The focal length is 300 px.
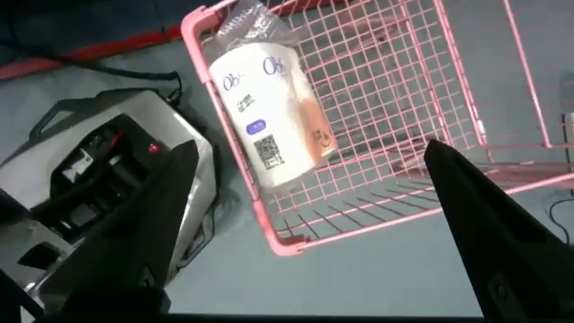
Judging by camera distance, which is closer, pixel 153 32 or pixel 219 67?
pixel 219 67

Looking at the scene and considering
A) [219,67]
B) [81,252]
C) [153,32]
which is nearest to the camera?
[81,252]

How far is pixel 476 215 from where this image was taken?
0.301 ft

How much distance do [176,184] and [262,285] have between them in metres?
1.082

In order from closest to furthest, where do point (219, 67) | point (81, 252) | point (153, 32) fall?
point (81, 252), point (219, 67), point (153, 32)

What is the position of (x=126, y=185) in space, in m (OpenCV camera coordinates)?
(-0.487, 0.074, 0.898)

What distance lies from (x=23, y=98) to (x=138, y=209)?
4.069ft

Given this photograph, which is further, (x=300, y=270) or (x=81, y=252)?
(x=300, y=270)

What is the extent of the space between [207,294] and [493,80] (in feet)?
4.434

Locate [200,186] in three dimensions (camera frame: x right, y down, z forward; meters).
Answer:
(-0.258, 0.076, 0.882)

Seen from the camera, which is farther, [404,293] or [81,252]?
[404,293]

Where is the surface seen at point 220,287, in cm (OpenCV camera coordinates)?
(-24.5, 45.7, 108.3)

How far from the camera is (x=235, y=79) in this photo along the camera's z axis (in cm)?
32.9

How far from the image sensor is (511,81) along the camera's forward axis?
116.5cm

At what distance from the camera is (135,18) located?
933 mm

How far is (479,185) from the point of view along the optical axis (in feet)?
0.327

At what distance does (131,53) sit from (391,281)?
4.009ft

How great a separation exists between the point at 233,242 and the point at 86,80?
2.406 ft

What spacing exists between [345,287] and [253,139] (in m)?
0.959

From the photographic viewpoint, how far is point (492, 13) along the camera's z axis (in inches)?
44.20

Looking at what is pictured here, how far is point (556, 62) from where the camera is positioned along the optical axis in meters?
1.175

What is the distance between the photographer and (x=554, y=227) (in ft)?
3.872

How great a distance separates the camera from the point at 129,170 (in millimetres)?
895
